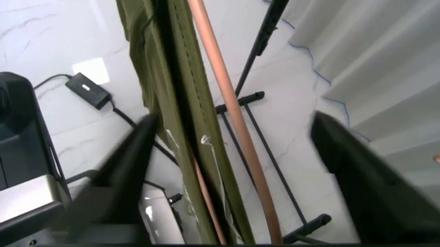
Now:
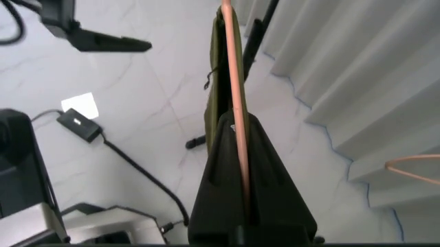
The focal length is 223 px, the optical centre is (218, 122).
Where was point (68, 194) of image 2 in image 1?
[77, 161]
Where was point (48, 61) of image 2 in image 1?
[54, 21]
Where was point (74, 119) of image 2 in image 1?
[83, 85]
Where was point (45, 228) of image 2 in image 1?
[51, 200]
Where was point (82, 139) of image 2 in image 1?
[91, 106]
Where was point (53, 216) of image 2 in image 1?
[58, 188]
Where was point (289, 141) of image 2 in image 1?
[303, 118]
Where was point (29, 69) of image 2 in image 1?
[35, 30]
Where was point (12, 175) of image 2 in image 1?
[14, 145]
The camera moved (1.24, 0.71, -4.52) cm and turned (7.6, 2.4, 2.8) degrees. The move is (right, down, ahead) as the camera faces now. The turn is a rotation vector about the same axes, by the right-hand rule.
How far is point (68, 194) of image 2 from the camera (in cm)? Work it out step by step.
In image 1: (77, 161)
Lens distortion: small
Corrected for the turn = (77, 161) rotated by (-7.6, -2.4, -2.8) degrees = (61, 202)
Disparity in y = 202 - 194 = 8 px, too small to triangulate
Depth ~ 98.7 cm
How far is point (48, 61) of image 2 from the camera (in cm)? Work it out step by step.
In image 1: (54, 21)
Lens distortion: small
Corrected for the turn = (54, 21) rotated by (-7.6, -2.4, -2.8) degrees = (43, 60)
Disparity in x = 43 - 48 = -5 px, too small to triangulate
Depth ~ 128.1 cm
